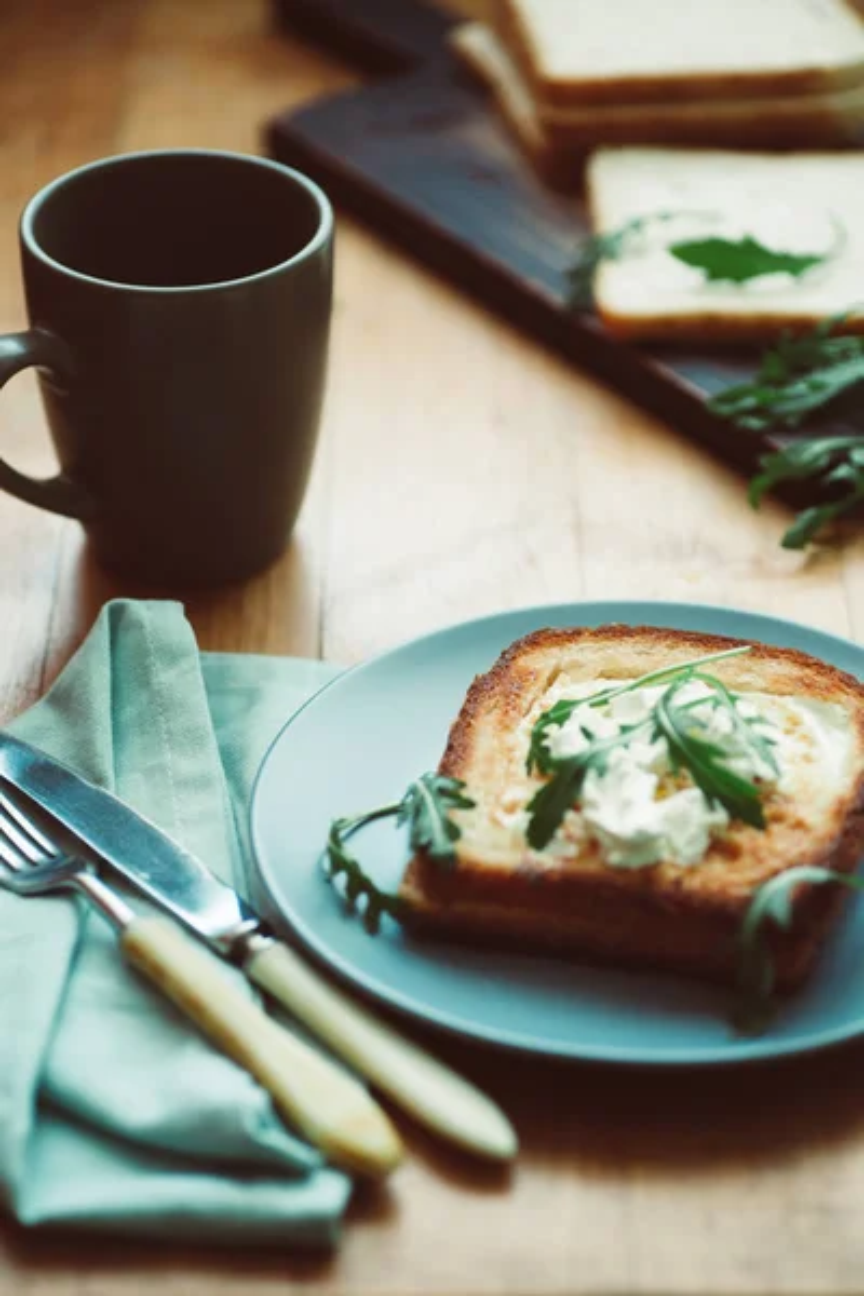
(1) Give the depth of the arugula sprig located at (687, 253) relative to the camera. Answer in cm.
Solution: 83 centimetres
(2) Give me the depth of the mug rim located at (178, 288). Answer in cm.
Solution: 68 centimetres
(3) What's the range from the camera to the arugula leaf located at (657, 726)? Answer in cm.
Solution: 57 centimetres
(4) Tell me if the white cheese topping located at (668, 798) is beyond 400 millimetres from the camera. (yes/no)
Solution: Yes
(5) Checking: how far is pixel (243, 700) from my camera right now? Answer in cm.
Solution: 67 centimetres
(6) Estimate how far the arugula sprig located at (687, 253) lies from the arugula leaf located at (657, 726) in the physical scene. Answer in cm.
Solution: 30 centimetres
